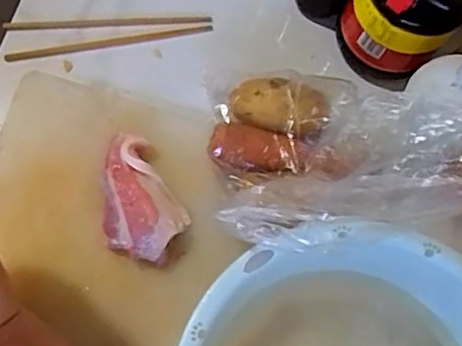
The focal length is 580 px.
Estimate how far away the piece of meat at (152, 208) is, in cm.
59.7
